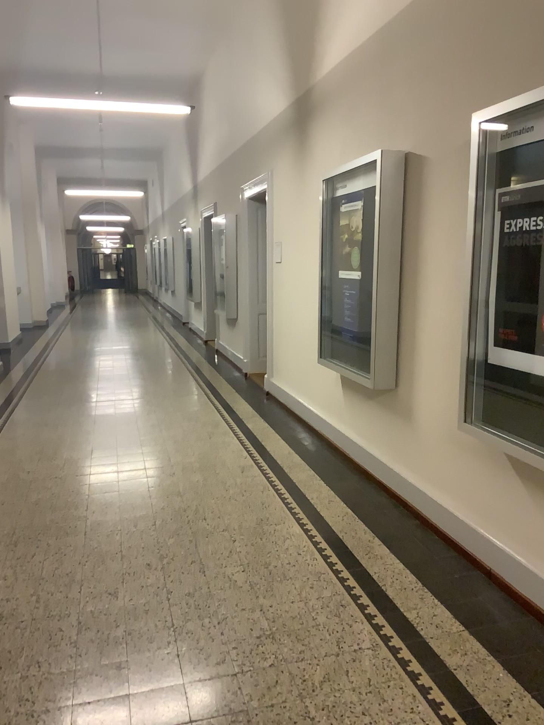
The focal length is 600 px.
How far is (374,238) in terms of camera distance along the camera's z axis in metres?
3.95

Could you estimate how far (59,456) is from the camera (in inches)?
187

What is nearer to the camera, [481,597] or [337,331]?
[481,597]

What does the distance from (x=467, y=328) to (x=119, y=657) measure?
7.23 feet

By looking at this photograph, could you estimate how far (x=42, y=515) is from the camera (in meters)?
3.67

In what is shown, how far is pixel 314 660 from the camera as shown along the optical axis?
2369 millimetres

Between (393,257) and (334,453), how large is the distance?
72.2 inches

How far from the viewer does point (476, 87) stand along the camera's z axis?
2939mm

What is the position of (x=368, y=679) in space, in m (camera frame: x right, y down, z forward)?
(0.37, 1.22, 2.26)

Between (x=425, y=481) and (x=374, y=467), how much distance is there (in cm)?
72

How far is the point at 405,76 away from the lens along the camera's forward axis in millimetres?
3637

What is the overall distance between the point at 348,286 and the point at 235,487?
165cm

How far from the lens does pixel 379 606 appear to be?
2.71m

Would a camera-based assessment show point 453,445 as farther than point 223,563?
Yes

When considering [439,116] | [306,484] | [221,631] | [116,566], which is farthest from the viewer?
[306,484]

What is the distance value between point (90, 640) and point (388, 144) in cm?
321

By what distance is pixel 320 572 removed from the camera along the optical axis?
302 cm

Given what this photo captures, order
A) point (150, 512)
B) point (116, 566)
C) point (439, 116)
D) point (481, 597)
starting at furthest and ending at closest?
point (150, 512), point (439, 116), point (116, 566), point (481, 597)

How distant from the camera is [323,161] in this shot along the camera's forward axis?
15.9 feet

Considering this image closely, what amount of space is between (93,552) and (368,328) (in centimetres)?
221

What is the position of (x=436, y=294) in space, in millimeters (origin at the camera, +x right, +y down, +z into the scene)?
(941, -341, 3420)

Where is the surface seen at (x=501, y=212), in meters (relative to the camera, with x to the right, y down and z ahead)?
(1.04, -0.64, 2.71)

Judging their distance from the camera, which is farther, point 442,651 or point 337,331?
point 337,331
